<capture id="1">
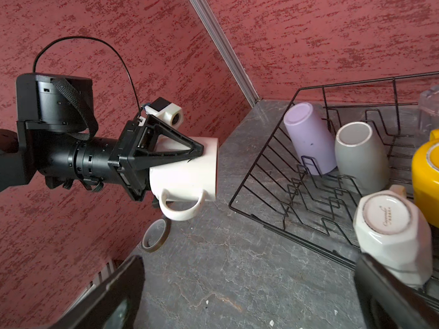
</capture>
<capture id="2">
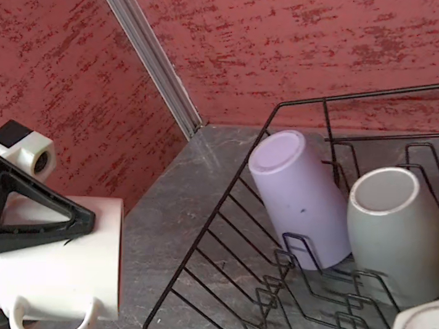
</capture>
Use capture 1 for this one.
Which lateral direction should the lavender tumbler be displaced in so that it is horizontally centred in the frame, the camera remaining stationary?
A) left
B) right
A
